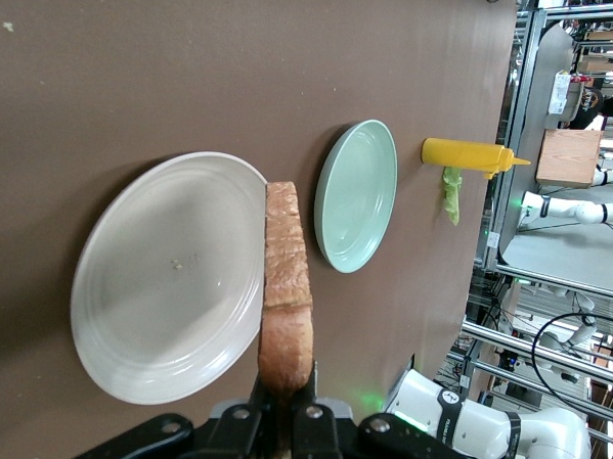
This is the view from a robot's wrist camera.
Operator: Figure out whether the point at x=186, y=432 or the point at x=97, y=29 is nearer the camera. Return JSON.
Robot: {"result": "point at x=186, y=432"}
Operator: Range to the point at x=521, y=96, in cm? Return JSON.
Robot: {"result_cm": 171.4}
Operator: Estimate the distance from the camera to the point at x=112, y=40. Give it in cm. Return JSON.
Robot: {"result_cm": 24.1}
Operator: Need the closer of the point at x=363, y=327 and the point at x=122, y=181 to the camera. Return JSON.
Robot: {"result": "point at x=122, y=181"}
